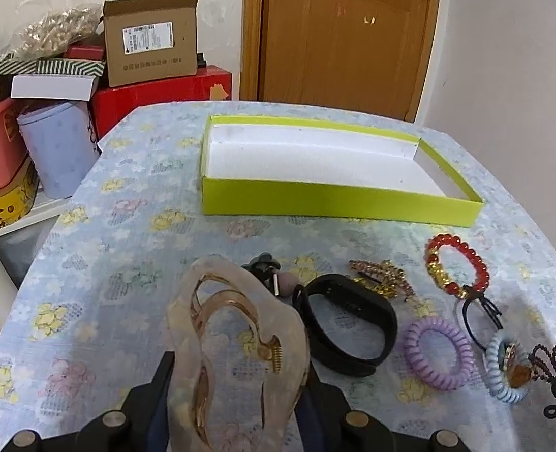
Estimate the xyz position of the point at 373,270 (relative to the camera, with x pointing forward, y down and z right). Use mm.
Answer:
(214, 30, 68)

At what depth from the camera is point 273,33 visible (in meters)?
0.914

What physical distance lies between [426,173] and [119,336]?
0.386 m

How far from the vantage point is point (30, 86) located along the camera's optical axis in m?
0.498

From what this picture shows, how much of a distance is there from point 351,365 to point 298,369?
0.068 meters

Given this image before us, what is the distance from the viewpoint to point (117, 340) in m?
0.149

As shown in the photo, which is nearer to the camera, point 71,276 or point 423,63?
point 71,276

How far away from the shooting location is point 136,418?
65mm

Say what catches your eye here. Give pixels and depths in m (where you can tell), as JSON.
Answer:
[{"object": "black band", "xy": [345, 320]}, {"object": "purple coil tie", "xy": [437, 353]}, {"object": "gold brooch", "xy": [378, 279], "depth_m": 0.209}, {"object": "red bead bracelet", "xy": [457, 264]}, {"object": "empty lime-green tray", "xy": [340, 193], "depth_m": 0.247}]

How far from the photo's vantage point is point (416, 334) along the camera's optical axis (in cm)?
17.1

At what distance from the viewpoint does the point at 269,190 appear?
0.780ft

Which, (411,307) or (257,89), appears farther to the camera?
(257,89)

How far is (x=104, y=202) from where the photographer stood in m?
0.249

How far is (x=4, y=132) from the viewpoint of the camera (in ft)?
1.705

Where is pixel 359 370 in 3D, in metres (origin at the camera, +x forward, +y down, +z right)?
(0.148, 0.074, 0.045)

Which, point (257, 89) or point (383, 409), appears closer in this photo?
point (383, 409)

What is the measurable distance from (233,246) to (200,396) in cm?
13.9

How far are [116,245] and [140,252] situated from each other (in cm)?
2.2
